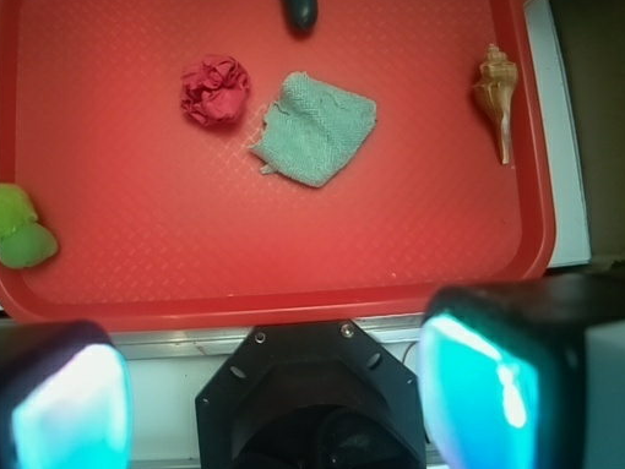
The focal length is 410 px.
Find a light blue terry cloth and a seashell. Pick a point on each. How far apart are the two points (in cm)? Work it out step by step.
Light blue terry cloth: at (314, 129), depth ≈ 29.7 cm
Seashell: at (498, 98), depth ≈ 29.2 cm
Offset across the image ≈ 13.8 cm
Depth offset = 29.7 - 29.2 = 0.5 cm
Straight-line distance = √(offset across the image² + depth offset²) = √(13.8² + 0.5²) = 13.8 cm
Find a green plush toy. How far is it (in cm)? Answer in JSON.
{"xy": [6, 225], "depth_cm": 27.0}
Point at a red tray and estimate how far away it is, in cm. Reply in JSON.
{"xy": [273, 298], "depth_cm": 29.1}
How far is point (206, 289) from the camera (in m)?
0.295
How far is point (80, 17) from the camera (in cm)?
31.2
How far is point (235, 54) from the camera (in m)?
0.312
